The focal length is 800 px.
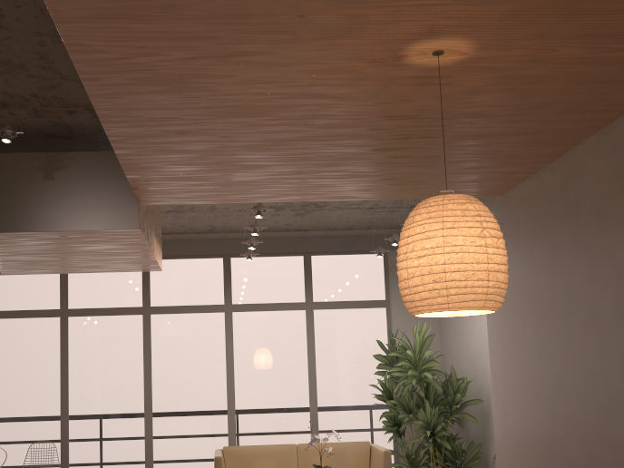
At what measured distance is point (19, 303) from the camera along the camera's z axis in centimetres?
966

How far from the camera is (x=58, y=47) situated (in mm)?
4407

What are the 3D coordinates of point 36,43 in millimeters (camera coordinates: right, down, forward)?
(-1501, -1037, 4343)

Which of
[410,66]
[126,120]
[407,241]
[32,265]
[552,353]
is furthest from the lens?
[32,265]

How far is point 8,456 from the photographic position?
9316 millimetres

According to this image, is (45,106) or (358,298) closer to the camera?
(45,106)

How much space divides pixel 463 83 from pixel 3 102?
3111mm

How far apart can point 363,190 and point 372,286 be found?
4.82m

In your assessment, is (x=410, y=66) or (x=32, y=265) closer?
(x=410, y=66)

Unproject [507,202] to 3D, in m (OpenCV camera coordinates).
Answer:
(1.37, -0.21, 5.77)

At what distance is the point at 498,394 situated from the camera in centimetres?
597

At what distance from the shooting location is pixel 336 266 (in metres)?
10.2

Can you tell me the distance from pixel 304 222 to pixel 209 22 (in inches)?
269

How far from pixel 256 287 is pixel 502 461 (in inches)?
186

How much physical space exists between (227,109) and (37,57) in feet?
4.79

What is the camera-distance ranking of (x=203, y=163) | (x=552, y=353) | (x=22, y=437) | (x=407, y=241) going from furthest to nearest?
(x=22, y=437) → (x=552, y=353) → (x=203, y=163) → (x=407, y=241)

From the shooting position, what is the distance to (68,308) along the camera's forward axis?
9718 millimetres

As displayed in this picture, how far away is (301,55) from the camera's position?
3.19 metres

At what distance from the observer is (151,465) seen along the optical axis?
948 cm

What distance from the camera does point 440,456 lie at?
27.9 feet

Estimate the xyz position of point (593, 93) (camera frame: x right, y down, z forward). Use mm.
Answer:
(1288, -638, 3829)

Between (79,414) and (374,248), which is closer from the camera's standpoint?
(79,414)

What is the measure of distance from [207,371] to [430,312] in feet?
23.5
